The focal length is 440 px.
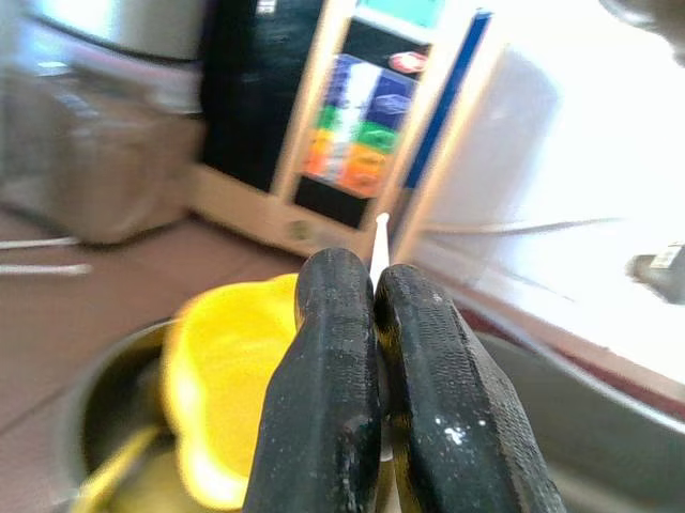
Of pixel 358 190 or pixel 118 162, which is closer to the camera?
pixel 118 162

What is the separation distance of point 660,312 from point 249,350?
0.52 meters

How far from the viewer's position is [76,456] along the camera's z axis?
6.37 inches

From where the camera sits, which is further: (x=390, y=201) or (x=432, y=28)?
(x=390, y=201)

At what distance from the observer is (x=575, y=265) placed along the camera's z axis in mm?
508

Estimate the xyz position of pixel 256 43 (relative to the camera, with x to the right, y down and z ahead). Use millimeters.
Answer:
(-71, -172, 346)

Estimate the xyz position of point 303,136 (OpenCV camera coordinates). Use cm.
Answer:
(-3.4, -10.0, 36.1)

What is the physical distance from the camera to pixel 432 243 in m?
0.54

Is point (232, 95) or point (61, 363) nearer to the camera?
point (61, 363)

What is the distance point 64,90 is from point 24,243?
0.11m

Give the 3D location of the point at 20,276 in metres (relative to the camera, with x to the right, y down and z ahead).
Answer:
(-0.210, 0.014, 0.276)

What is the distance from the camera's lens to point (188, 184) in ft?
1.25

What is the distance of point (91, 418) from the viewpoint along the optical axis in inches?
6.94

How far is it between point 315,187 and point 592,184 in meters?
0.32

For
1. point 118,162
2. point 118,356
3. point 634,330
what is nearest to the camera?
point 118,356

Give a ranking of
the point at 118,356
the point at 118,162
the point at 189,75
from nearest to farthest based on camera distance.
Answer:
the point at 118,356 → the point at 118,162 → the point at 189,75

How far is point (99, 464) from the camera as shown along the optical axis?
161 millimetres

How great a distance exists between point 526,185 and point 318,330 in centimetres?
48.5

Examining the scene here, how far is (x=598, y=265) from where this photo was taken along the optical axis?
503mm

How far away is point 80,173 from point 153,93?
0.08 meters

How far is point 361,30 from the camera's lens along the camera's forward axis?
1.071ft

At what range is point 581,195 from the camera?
483mm

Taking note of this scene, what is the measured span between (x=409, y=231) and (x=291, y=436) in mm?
332
